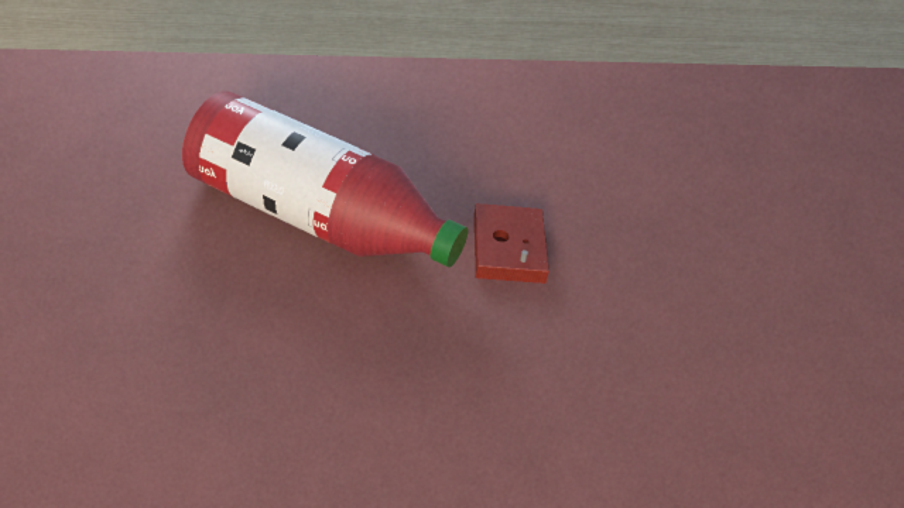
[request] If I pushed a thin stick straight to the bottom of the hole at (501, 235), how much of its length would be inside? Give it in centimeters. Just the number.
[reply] 0.7
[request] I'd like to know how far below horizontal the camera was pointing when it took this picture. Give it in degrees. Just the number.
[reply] 45
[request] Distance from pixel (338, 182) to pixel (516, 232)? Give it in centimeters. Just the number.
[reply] 14.0
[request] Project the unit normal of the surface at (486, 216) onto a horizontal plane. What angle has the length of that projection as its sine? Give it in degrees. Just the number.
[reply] 0
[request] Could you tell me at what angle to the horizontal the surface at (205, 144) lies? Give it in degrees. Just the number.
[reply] 57
